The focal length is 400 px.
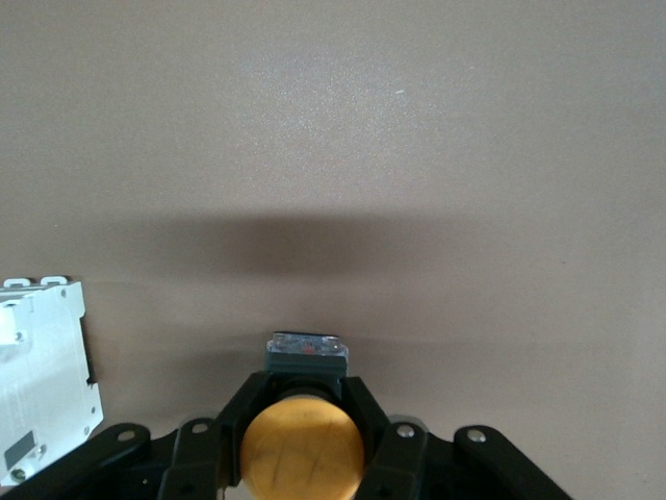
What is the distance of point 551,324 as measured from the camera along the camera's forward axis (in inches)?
7.89

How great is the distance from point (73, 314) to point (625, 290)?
264 mm

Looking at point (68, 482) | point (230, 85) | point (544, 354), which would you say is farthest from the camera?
point (544, 354)

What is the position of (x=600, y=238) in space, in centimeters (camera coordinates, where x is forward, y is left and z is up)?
(19.4, -12.9, 0.7)

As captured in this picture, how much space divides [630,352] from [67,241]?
0.932ft

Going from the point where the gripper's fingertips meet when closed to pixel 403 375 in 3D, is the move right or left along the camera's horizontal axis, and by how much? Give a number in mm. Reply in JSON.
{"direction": "right", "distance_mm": 45}

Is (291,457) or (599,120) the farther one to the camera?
(599,120)

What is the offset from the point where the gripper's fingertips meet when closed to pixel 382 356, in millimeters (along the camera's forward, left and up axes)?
(38, -34, 7)

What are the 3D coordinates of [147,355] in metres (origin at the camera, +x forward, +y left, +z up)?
(0.199, 0.094, -0.052)

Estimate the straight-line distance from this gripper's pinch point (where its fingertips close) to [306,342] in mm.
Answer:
26

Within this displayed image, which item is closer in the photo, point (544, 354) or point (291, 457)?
point (291, 457)

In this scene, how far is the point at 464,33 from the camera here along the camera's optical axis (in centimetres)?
17.9

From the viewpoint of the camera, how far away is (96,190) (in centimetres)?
18.6

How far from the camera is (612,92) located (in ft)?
0.60

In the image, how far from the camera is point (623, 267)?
7.74 inches

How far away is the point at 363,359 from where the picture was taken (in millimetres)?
201

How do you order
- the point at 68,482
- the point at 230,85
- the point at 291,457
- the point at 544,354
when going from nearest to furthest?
the point at 68,482 → the point at 291,457 → the point at 230,85 → the point at 544,354

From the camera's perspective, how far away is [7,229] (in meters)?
0.19

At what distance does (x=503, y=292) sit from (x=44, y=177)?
225 millimetres

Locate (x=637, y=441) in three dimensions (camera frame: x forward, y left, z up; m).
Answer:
(0.212, -0.160, -0.100)

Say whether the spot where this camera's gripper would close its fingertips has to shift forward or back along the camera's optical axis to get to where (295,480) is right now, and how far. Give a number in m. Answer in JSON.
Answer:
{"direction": "back", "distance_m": 0.049}

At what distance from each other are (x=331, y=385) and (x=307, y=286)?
58 millimetres

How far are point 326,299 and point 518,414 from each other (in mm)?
118

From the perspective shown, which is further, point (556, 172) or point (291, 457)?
point (556, 172)

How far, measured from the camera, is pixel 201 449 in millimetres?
107

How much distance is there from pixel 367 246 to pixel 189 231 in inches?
3.33

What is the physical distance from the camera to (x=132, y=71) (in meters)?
0.18
